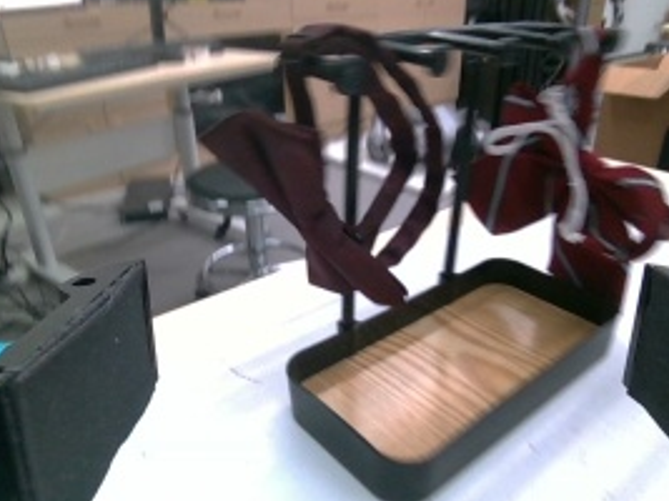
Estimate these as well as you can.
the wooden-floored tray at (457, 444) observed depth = 247 millimeters
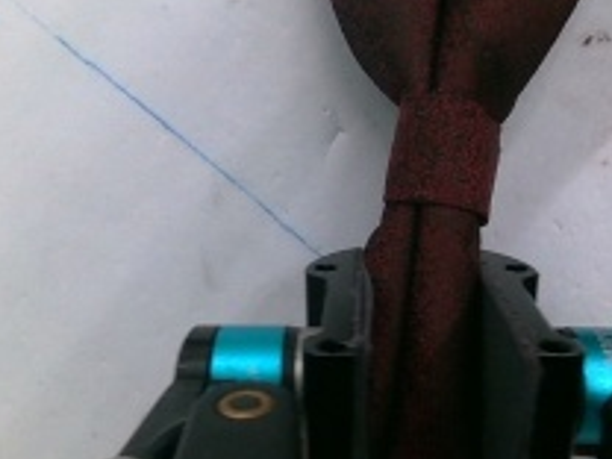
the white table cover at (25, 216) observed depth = 129 millimeters
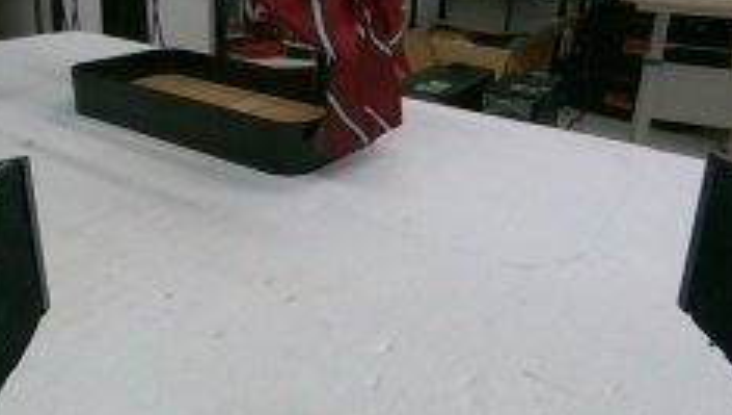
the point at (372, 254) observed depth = 286 millimeters
